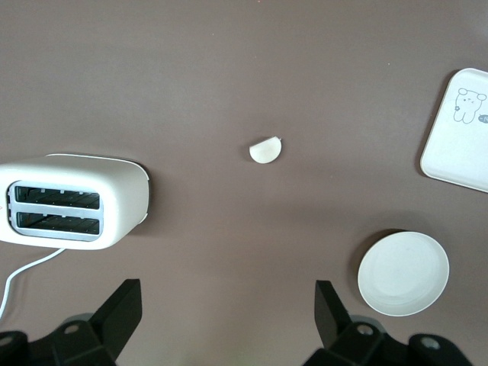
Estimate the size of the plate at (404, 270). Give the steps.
Real size ~ 20.0 cm
Opposite edges: (358, 274), (448, 274)
Size in the image = 448 - 358 = 90 px
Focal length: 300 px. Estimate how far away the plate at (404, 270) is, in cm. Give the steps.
Depth = focal length * real size / size in the image = 300 * 20.0 / 90 = 66.7 cm
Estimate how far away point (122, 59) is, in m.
0.564
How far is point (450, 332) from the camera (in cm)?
69.0
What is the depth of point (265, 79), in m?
0.576
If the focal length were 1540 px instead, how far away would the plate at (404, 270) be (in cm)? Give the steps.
Depth = focal length * real size / size in the image = 1540 * 20.0 / 90 = 342.2 cm
